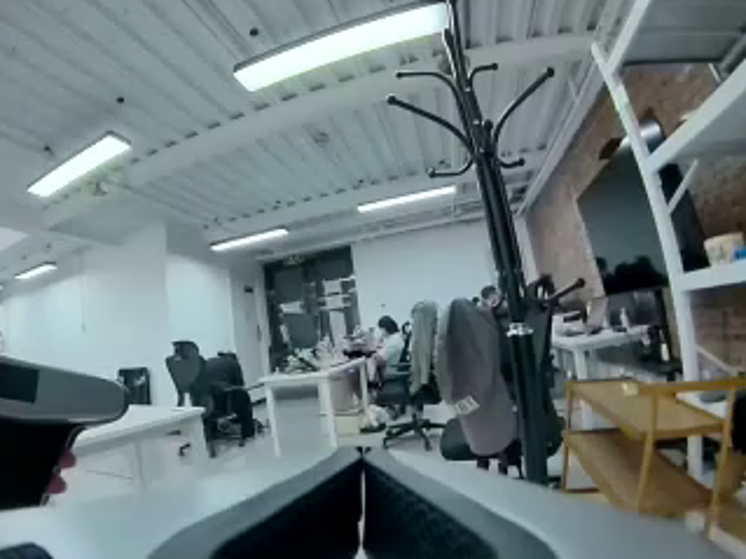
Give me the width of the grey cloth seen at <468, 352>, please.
0.119 metres
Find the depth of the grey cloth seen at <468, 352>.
0.620 metres
